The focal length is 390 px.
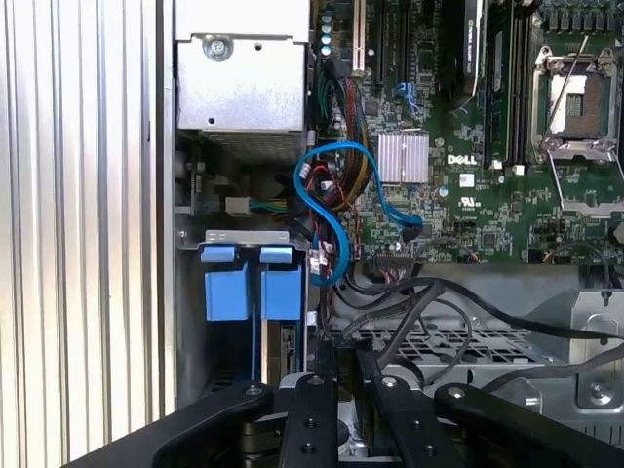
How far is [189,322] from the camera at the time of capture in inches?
9.15

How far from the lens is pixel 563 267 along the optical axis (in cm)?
36.1

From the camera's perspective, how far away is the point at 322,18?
320 mm

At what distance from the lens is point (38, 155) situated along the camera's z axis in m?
0.345

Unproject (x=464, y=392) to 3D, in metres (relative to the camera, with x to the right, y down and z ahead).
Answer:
(0.040, 0.040, 0.101)

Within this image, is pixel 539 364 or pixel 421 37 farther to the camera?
pixel 421 37

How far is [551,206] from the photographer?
348 mm

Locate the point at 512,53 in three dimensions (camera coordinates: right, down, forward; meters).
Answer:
(0.169, -0.156, 0.321)

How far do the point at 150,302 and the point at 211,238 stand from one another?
193 mm

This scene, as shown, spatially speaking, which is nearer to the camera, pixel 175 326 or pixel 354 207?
pixel 175 326

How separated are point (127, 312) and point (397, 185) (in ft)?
0.891

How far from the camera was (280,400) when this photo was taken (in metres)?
0.107

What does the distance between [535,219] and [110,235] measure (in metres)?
0.389

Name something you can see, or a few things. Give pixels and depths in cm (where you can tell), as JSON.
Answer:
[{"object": "motherboard", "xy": [507, 184], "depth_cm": 34.4}, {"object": "blue data cable", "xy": [318, 206]}]

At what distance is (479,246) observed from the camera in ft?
1.138

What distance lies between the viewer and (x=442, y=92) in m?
0.312

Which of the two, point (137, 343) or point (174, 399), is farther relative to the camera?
point (137, 343)

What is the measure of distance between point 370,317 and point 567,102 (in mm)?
259
